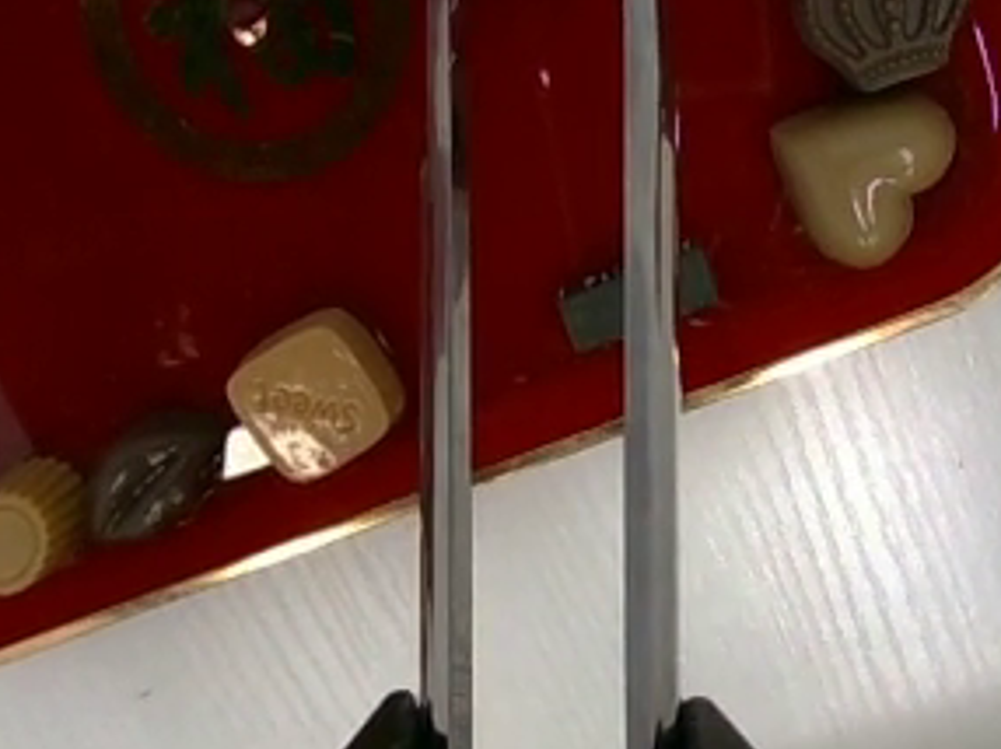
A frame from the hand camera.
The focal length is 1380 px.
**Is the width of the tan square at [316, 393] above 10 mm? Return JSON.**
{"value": true}

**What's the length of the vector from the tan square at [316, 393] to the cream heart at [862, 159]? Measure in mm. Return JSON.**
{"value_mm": 99}

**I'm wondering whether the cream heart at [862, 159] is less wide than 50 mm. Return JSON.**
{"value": true}

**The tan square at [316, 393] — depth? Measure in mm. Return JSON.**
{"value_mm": 237}

